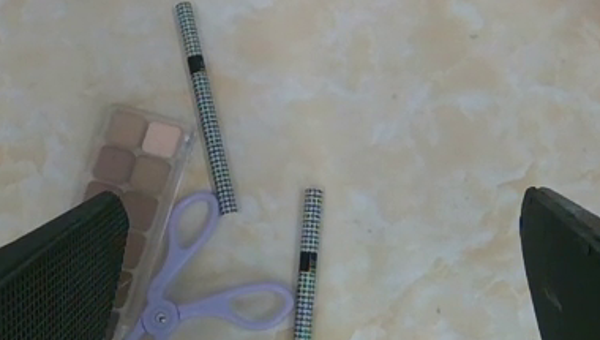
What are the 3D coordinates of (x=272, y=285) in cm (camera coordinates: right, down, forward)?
(-1.5, 6.2, 37.6)

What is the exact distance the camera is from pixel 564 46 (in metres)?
0.410

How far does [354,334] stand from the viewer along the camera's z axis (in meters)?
0.375

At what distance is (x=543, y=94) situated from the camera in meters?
0.403

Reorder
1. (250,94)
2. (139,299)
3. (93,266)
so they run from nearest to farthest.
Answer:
(93,266)
(139,299)
(250,94)

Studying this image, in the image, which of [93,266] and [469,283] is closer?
[93,266]

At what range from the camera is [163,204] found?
0.385m

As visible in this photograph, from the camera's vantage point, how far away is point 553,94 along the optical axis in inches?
15.88

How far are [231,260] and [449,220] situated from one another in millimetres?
124

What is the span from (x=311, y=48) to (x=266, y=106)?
46mm

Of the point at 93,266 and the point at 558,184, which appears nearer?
the point at 93,266

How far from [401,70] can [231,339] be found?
18.1cm

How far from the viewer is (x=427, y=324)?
376 mm

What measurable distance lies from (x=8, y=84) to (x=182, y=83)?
10.1 centimetres

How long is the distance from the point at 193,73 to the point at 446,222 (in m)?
0.169

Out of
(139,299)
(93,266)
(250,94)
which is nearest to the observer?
(93,266)

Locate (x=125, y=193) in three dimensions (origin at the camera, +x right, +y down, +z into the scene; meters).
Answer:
(-0.097, 0.013, 0.385)

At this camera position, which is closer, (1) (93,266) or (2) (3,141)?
(1) (93,266)

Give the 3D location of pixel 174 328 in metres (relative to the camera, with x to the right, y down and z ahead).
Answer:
(-0.065, 0.082, 0.366)

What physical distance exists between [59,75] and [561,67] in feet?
0.987

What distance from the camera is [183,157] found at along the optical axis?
1.284 feet

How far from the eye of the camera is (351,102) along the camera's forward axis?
1.315ft

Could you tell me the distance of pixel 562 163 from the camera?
39.5 cm
